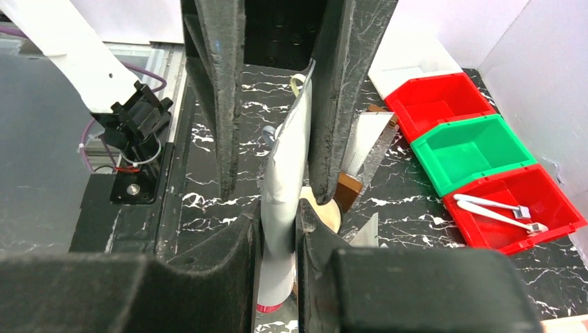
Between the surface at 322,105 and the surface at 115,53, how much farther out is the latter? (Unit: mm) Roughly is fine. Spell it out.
Five hundred fifty-three millimetres.
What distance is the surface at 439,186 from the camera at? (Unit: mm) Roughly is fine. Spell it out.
Five hundred thirty-eight millimetres.
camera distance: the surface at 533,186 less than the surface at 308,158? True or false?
False.
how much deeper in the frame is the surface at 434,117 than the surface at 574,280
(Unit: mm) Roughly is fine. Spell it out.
One hundred sixty-two millimetres.
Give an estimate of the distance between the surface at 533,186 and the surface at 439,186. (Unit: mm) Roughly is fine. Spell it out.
One hundred seventy-three millimetres.
